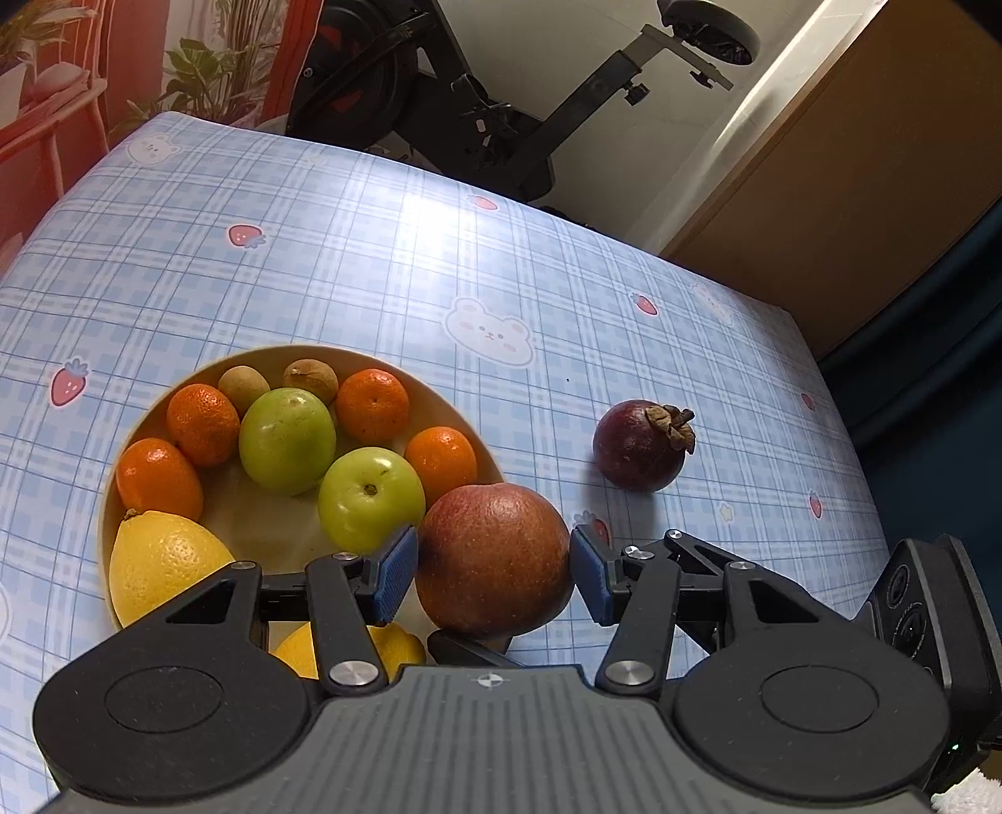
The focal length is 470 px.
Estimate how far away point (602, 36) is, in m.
0.827
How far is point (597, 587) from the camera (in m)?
0.106
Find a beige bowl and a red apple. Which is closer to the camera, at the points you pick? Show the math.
Beige bowl: pixel (262, 526), depth ≈ 19.3 cm
Red apple: pixel (492, 546), depth ≈ 13.6 cm
Comparison: 13.6 < 19.3
Answer: red apple
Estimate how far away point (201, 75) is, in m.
0.529
